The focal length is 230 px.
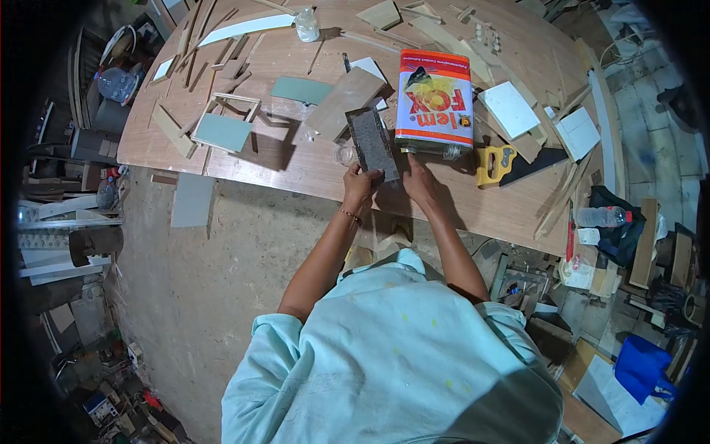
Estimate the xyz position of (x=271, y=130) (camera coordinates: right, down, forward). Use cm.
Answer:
(-25.9, -26.8, 53.4)

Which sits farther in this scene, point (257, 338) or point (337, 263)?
point (337, 263)

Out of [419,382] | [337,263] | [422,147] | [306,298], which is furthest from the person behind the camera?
[422,147]

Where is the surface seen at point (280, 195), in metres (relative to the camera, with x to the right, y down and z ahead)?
(-0.522, -0.202, 1.285)

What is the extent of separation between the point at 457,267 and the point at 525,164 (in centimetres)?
40.6

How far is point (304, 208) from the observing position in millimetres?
1295

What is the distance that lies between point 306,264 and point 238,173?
0.373m

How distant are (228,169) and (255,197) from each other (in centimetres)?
81.5

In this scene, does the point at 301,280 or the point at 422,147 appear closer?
the point at 301,280

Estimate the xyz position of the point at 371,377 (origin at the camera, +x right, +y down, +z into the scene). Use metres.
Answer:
(0.004, 0.149, 0.194)

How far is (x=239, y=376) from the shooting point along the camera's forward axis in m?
0.180

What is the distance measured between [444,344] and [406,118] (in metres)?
0.411

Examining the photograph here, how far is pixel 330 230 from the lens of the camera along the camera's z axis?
37.7 cm

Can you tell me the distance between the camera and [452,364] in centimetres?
19.8

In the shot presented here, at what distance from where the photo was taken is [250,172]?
53.5cm

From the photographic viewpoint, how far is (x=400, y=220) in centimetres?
126.2

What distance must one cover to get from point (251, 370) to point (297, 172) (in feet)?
1.506

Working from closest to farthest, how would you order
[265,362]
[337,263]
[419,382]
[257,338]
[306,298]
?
1. [419,382]
2. [265,362]
3. [257,338]
4. [306,298]
5. [337,263]

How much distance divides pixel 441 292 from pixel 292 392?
0.222 meters

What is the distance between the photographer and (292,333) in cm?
25.4

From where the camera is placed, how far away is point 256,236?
1.308m

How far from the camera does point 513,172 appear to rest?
1.683 feet

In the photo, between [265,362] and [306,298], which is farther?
[306,298]
